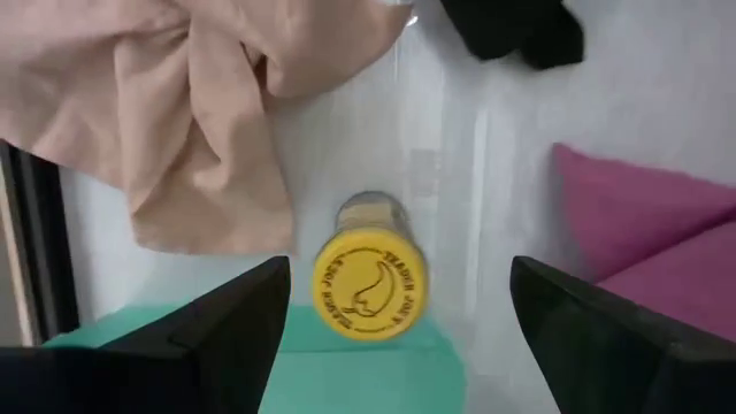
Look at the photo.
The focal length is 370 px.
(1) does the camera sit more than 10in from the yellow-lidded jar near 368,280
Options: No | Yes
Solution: No
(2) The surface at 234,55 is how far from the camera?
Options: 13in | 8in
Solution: 8in
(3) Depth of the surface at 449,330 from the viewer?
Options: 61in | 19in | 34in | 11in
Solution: 11in
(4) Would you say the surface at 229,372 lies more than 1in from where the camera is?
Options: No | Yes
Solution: Yes
